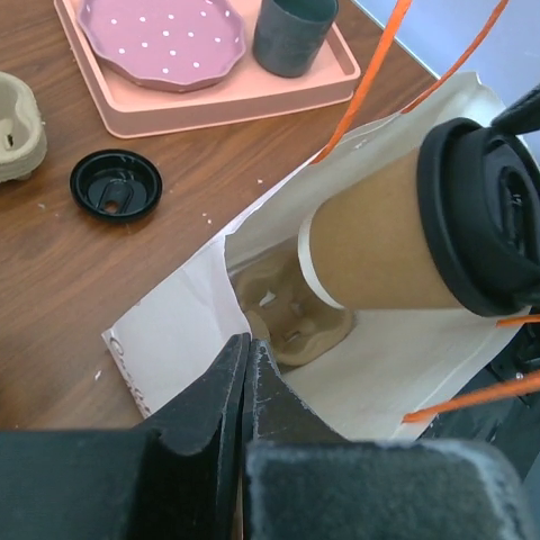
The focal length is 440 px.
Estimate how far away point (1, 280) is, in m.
0.402
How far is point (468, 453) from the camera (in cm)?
3.3
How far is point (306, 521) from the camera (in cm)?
3.0
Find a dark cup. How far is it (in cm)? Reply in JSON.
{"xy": [293, 27], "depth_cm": 50.1}
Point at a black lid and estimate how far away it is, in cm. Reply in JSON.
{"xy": [115, 185], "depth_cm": 46.2}
